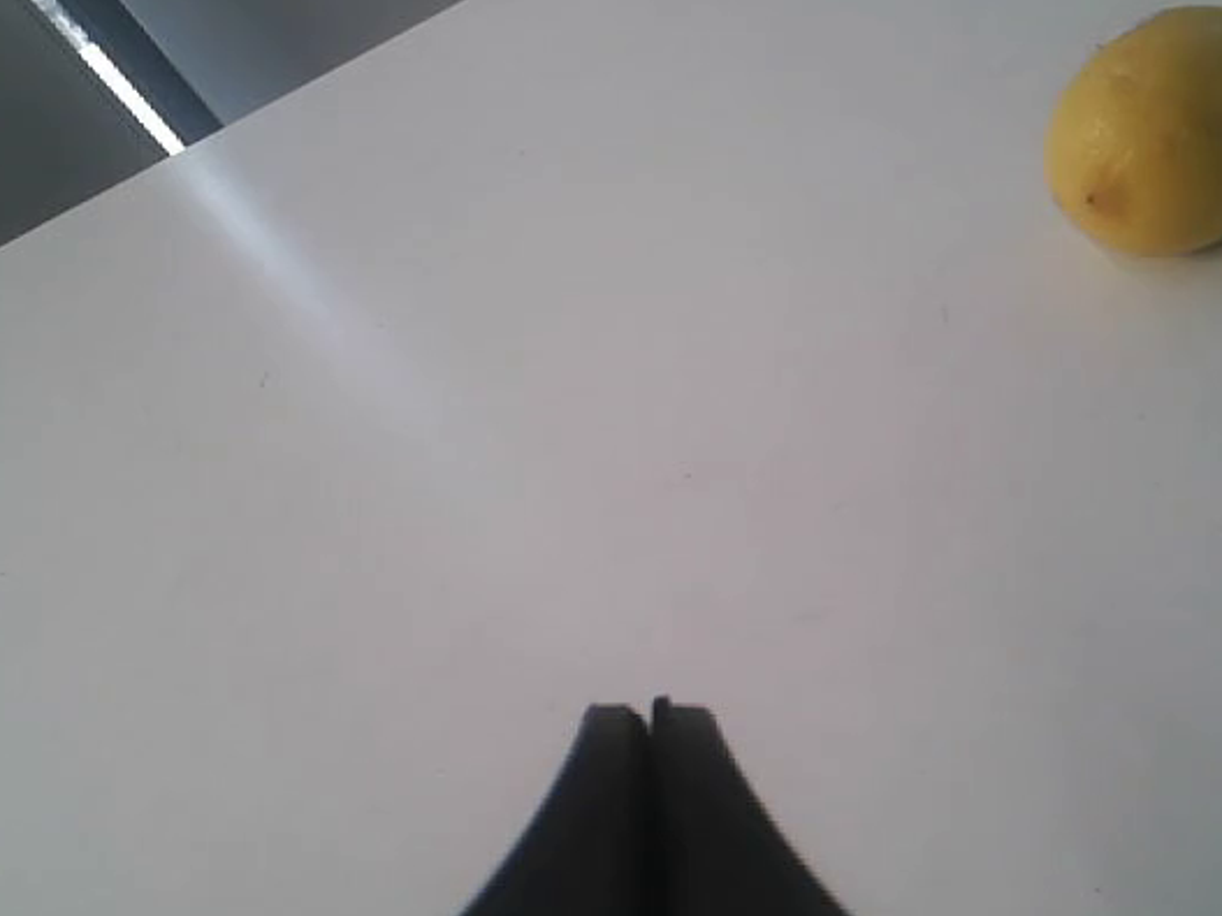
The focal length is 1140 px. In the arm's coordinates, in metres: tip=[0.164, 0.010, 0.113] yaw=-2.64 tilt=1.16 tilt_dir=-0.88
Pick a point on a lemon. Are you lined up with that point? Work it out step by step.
Lemon: at (1174, 131)
Where the gripper would land if lowered vertically: below the image
Offset right in the image ≈ 0.102 m
Offset up in the image ≈ 0.184 m
Image right, in the arm's axes = (cos(yaw), sin(yaw)) = (cos(-2.64), sin(-2.64)) = (-0.877, -0.481)
Image up, in the arm's axes = (-sin(yaw), cos(yaw)) = (0.481, -0.877)
Move = offset right × image right + offset up × image up = 0.102 × (-0.877, -0.481) + 0.184 × (0.481, -0.877) = (-0.001, -0.210) m
Target = tip + move = (0.164, 0.010) + (-0.001, -0.210) = (0.163, -0.200) m
Length of the move = √((-0.001)² + (-0.210)²) = 0.210 m
Lined up (within 0.02 m)? 0.210 ≥ 0.02, so no
